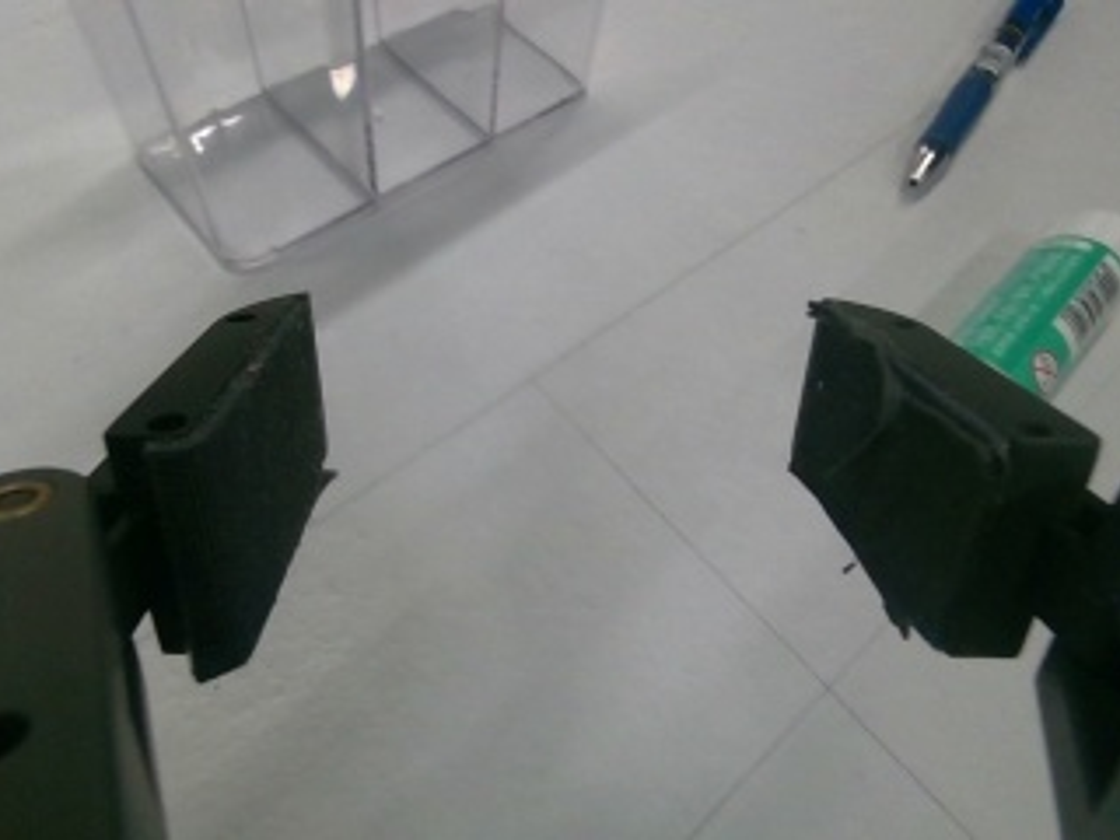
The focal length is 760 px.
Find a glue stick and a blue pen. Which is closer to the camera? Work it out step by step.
Glue stick: pixel (1027, 330), depth ≈ 16.8 cm
Blue pen: pixel (992, 68), depth ≈ 24.1 cm
Compare the depths: 16.8 < 24.1
Closer: glue stick
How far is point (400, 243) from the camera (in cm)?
20.0
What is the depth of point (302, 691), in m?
0.141
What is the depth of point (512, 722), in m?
0.142
